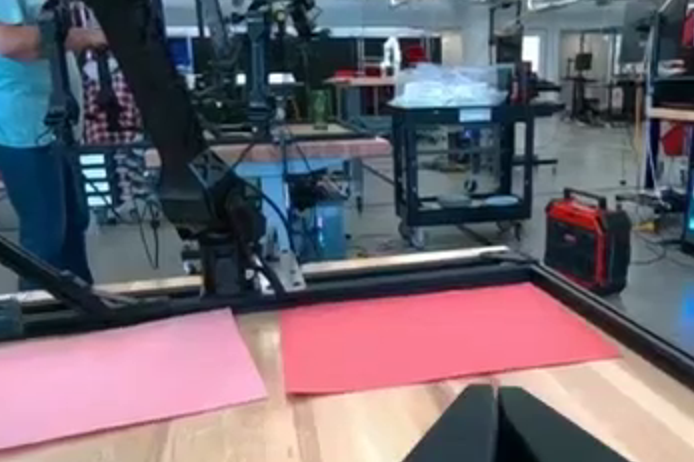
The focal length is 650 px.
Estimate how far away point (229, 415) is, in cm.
51.7
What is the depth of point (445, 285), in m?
0.799
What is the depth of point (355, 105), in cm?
379.5
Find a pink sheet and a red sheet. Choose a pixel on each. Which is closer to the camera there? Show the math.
Pink sheet: at (23, 393), depth ≈ 56.2 cm
Red sheet: at (423, 339), depth ≈ 65.0 cm
Compare the depths: 56.2 < 65.0
Closer to the camera: pink sheet
